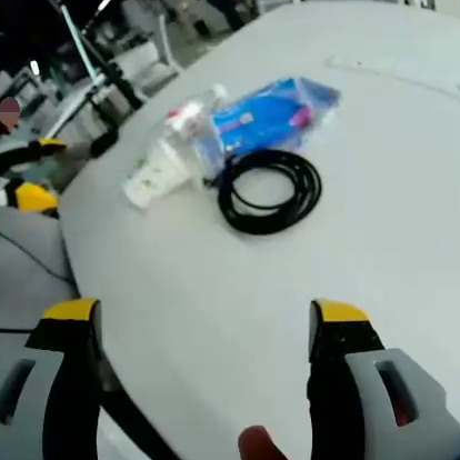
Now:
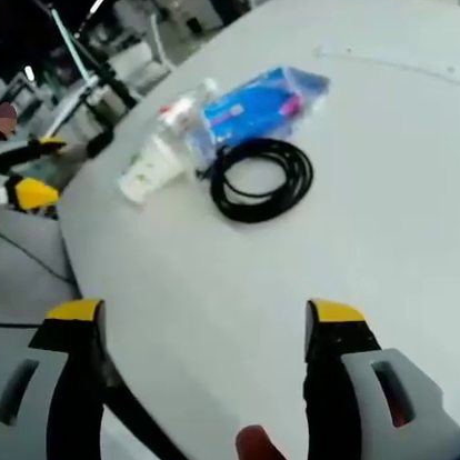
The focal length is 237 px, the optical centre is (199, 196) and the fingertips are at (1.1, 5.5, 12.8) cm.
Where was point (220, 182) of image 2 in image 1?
[228, 192]
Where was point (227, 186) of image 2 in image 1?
[235, 196]
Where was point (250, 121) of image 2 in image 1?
[260, 131]
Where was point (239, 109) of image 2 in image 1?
[249, 118]
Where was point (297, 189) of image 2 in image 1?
[305, 203]
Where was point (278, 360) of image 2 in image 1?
[279, 367]
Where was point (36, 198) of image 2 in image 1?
[36, 202]
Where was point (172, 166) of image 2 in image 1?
[179, 172]
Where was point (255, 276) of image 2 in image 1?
[260, 287]
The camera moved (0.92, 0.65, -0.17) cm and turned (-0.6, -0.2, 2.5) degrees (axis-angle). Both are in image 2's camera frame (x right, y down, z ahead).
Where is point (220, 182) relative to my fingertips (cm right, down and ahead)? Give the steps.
Match in image 1: (228, 192)
Lens distortion: small
Corrected for the turn = (228, 192) rotated by (0.6, 0.2, -2.5) degrees = (229, 188)
Parallax in x = 229 - 220 = 9 px, too small to triangulate
Depth by eye ≈ 26.6 cm
Right of the camera = (x - centre x) * depth / focal length = (220 - 199) * 26.6 / 237 = 2.4 cm
Down from the camera = (y - centre y) * depth / focal length = (182 - 196) * 26.6 / 237 = -1.6 cm
Offset = (right, down, depth) - fingertips = (2.4, -1.6, 26.6) - (1.1, 5.5, 12.8) = (1.3, -7.1, 13.8) cm
Is that point where the fingertips would close? no
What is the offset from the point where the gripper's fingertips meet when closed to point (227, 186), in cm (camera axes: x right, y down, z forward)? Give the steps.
Match in image 1: (235, 196)
Lens distortion: small
Corrected for the turn = (235, 196) rotated by (0.6, 0.2, -2.5) degrees = (236, 192)
Parallax in x = 236 - 227 = 9 px, too small to triangulate
Depth by eye ≈ 27.6 cm
Right of the camera = (x - centre x) * depth / focal length = (227 - 199) * 27.6 / 237 = 3.3 cm
Down from the camera = (y - centre y) * depth / focal length = (186 - 196) * 27.6 / 237 = -1.2 cm
Offset = (right, down, depth) - fingertips = (3.3, -1.2, 27.6) - (1.1, 5.5, 12.8) = (2.2, -6.7, 14.8) cm
Is that point where the fingertips would close? no
